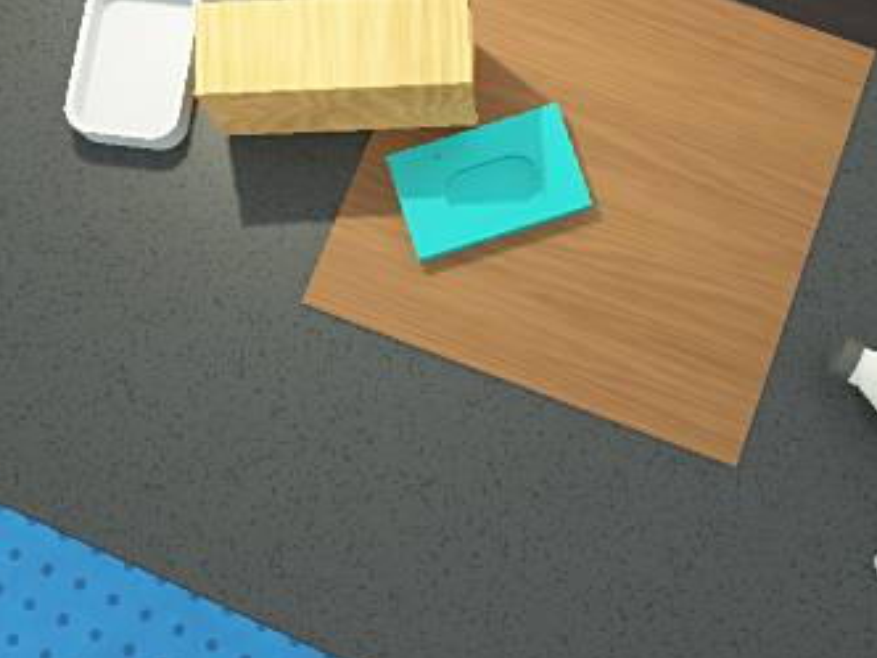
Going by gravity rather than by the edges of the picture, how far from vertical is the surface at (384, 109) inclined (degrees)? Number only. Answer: 0
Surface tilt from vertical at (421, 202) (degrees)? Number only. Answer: 90
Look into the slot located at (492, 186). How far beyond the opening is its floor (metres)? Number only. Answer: 0.006
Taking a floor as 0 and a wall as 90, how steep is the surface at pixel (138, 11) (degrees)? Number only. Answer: 0
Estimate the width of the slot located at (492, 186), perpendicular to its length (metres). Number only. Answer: 0.038
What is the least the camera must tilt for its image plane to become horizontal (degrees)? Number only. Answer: 10
